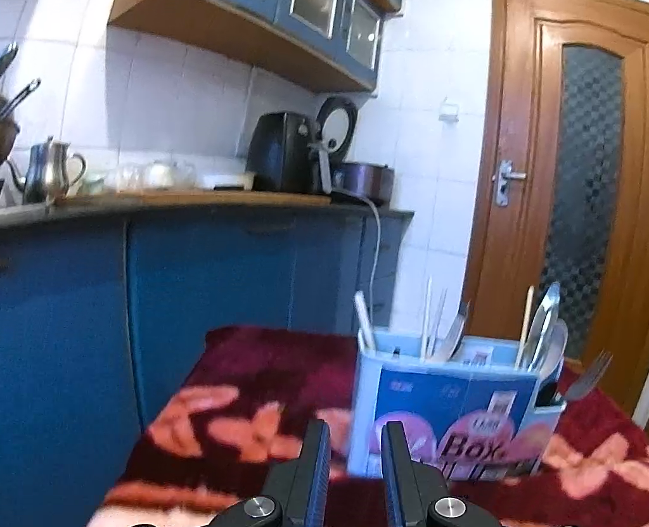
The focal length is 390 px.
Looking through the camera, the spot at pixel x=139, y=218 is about 58 centimeters away.
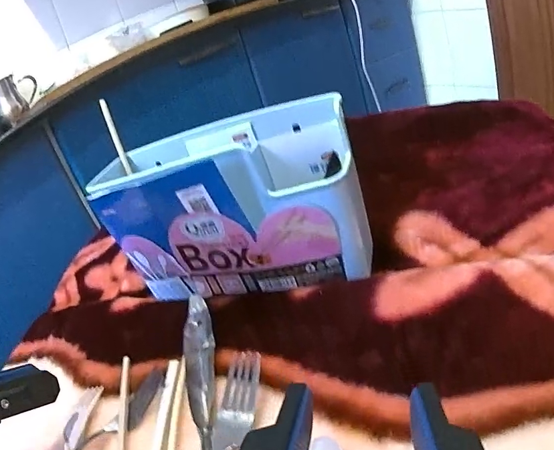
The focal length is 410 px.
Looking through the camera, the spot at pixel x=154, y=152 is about 32 centimeters away.
